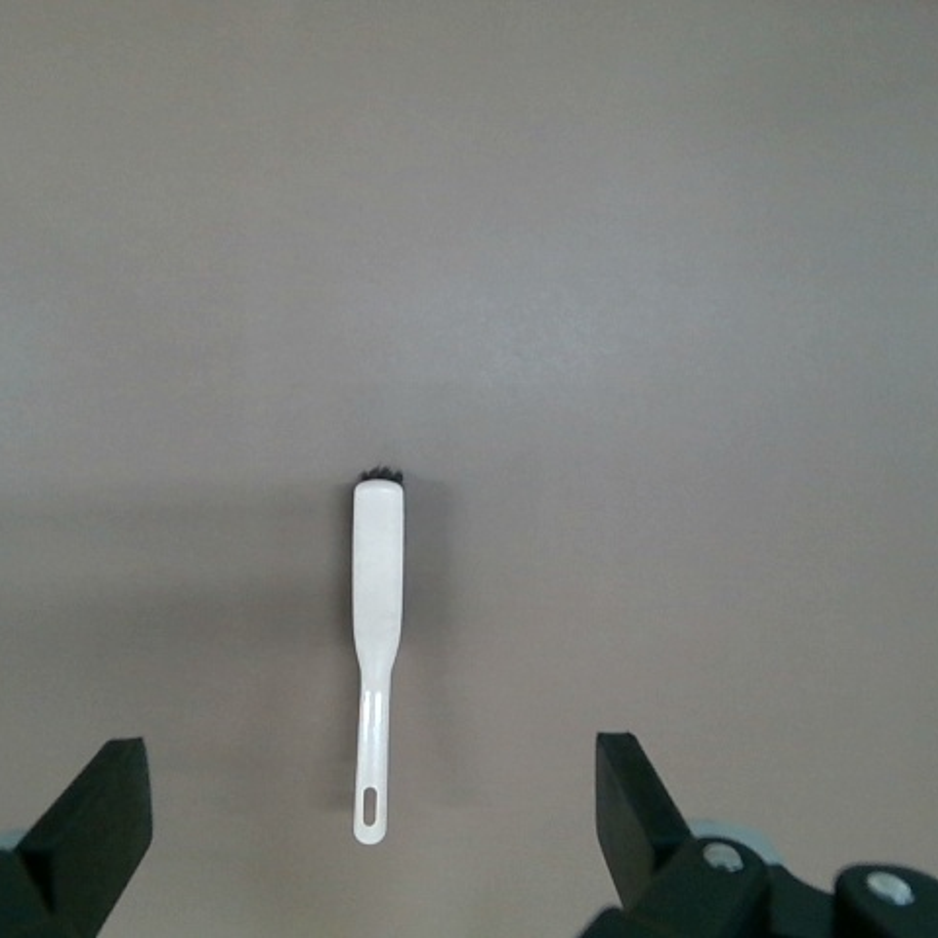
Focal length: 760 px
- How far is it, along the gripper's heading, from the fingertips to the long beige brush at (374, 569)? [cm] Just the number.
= 42.2
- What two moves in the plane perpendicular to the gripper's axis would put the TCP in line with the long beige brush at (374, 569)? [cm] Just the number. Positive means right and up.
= [-2.3, -6.5]
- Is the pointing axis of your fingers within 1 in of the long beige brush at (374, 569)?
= no
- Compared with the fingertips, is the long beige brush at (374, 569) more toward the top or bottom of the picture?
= top
